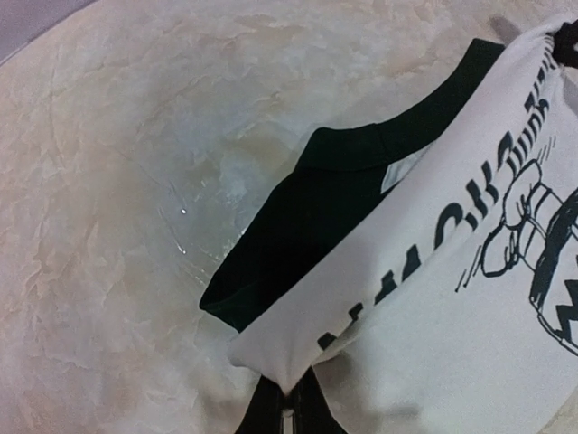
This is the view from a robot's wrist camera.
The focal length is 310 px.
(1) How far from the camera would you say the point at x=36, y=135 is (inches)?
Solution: 6.8 inches
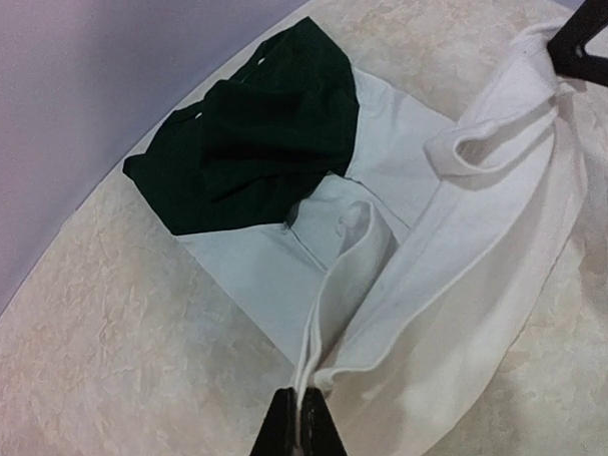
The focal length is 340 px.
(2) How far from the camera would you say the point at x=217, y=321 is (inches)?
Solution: 11.5 inches
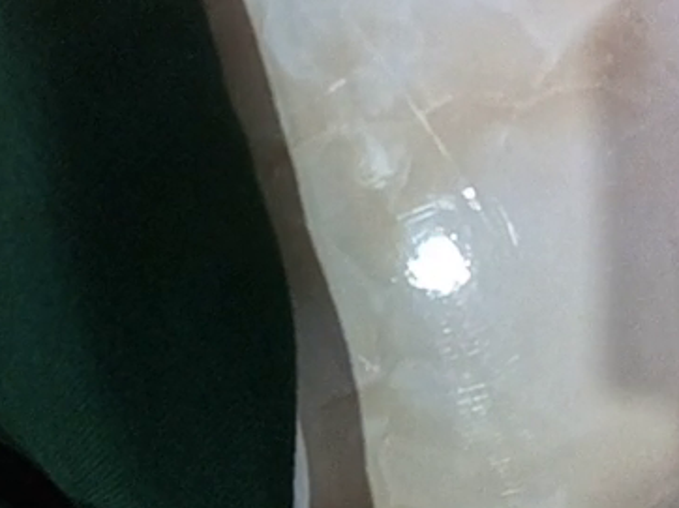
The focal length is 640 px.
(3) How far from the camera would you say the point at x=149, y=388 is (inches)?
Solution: 3.4 inches
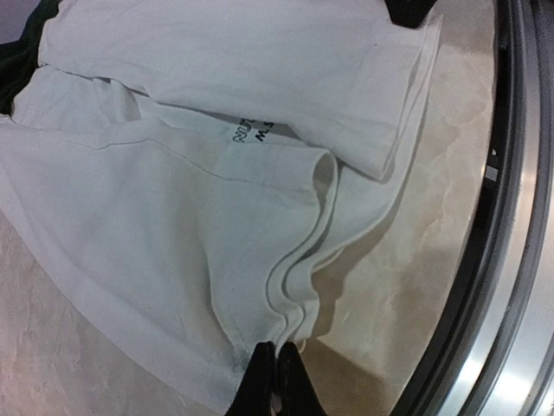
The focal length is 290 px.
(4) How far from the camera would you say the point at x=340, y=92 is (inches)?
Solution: 4.7 inches
